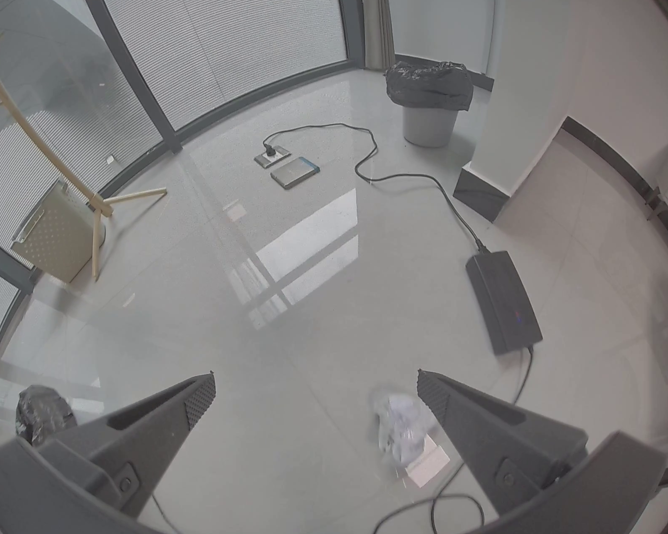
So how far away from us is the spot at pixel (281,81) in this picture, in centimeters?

116.2 cm

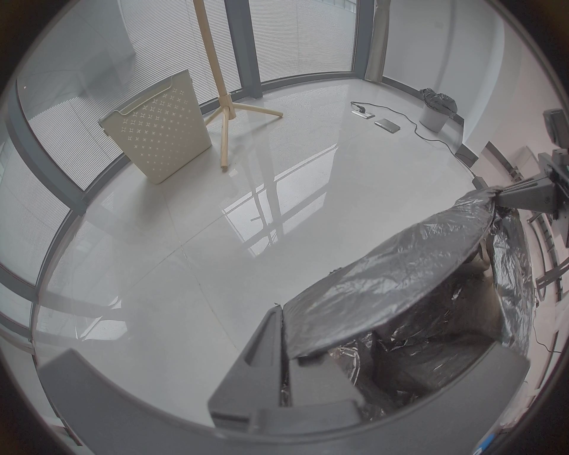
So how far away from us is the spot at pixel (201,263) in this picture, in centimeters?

36.8 cm

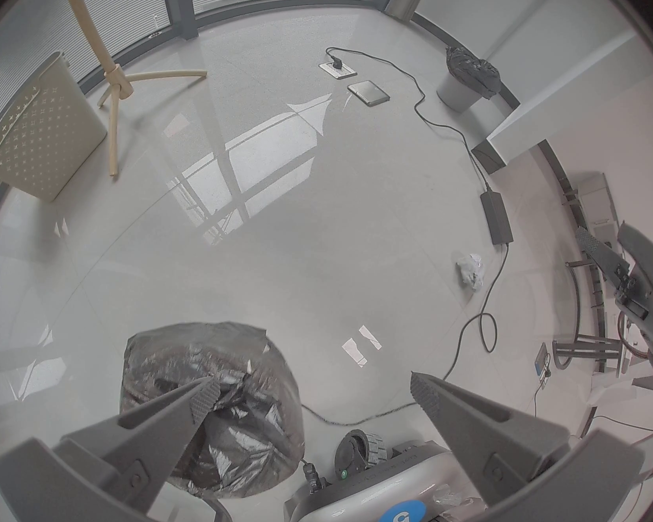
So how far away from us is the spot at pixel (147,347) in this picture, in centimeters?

17.5 cm

